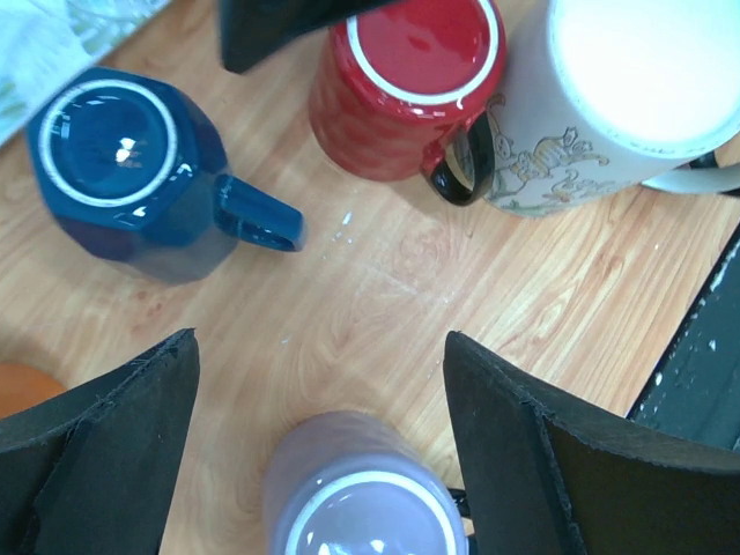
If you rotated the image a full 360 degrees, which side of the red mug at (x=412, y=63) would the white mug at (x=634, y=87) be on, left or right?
right

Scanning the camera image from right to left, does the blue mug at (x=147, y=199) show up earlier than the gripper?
no

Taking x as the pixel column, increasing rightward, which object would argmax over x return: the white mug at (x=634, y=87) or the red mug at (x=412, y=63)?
the white mug

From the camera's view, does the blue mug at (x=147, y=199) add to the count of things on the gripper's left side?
yes

